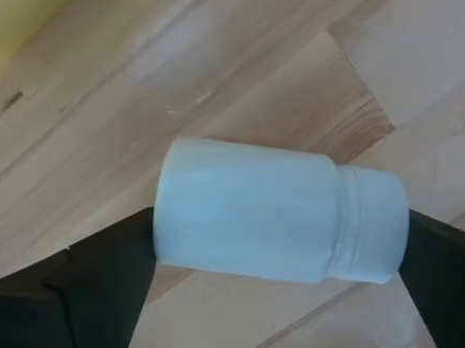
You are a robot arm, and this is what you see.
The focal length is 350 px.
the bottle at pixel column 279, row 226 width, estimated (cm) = 3.8
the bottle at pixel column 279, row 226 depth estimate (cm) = 9.3
